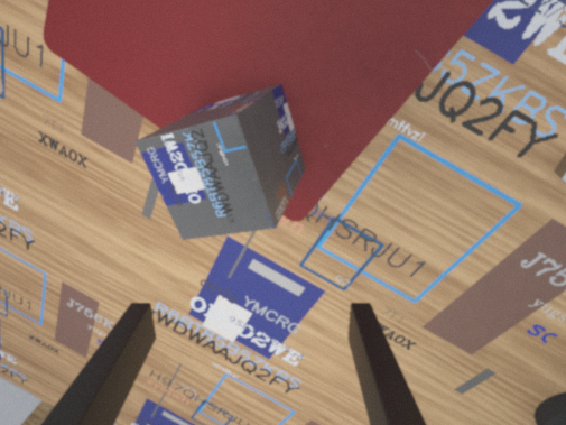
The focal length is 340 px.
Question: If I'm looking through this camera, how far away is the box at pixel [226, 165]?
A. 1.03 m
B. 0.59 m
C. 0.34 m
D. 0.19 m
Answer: D

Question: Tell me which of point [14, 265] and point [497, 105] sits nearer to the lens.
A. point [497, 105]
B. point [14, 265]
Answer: A

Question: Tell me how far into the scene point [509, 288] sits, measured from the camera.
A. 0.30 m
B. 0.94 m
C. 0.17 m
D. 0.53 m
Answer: A

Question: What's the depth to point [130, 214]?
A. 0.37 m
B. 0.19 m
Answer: A

